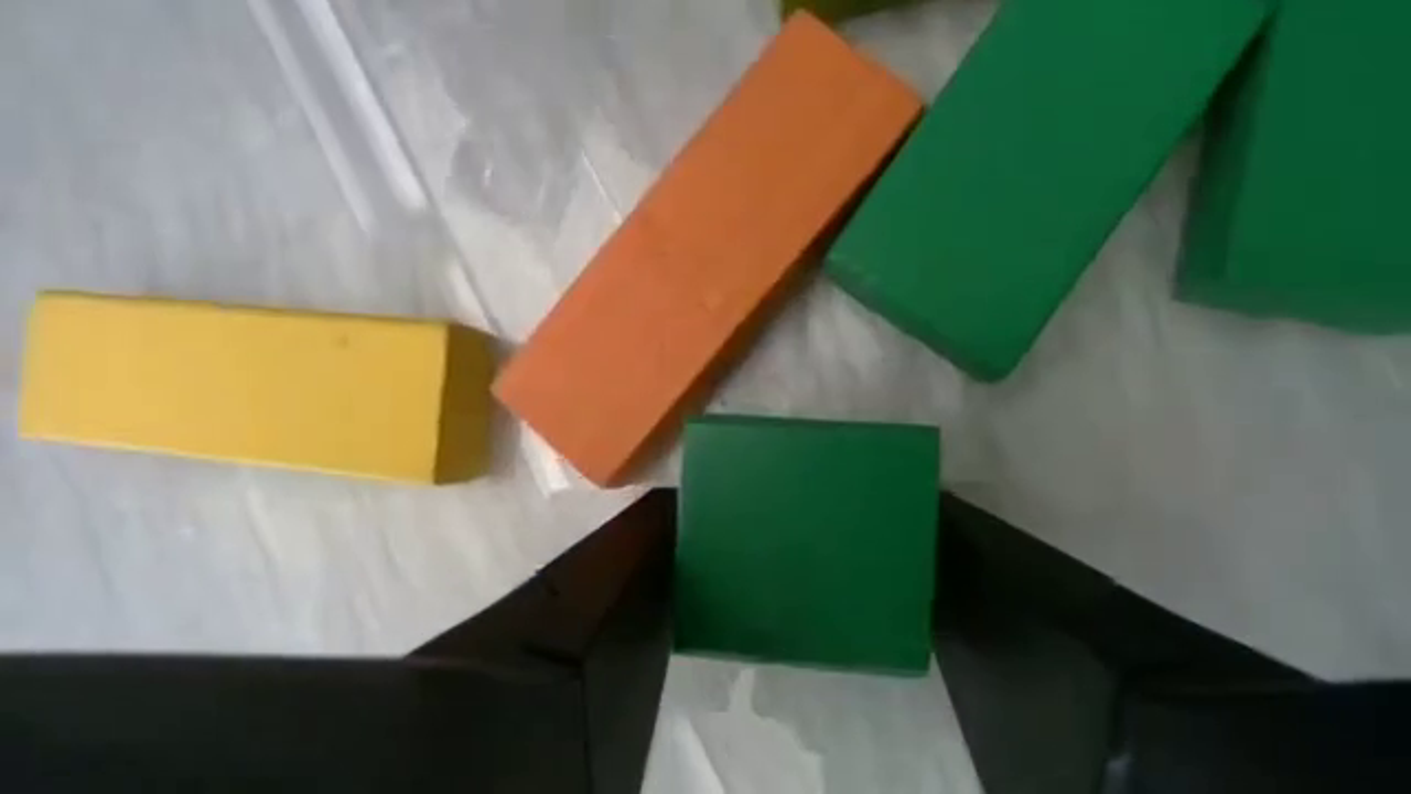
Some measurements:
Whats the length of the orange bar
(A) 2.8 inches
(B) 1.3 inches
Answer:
A
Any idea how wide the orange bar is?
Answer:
0.9 inches
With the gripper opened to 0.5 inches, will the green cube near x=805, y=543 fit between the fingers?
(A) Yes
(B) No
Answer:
B
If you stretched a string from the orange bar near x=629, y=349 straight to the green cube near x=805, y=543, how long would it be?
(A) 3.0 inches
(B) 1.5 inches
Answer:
B
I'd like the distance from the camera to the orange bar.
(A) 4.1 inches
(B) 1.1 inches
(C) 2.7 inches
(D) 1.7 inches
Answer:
A
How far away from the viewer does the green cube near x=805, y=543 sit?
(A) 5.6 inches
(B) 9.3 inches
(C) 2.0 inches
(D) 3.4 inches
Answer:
D
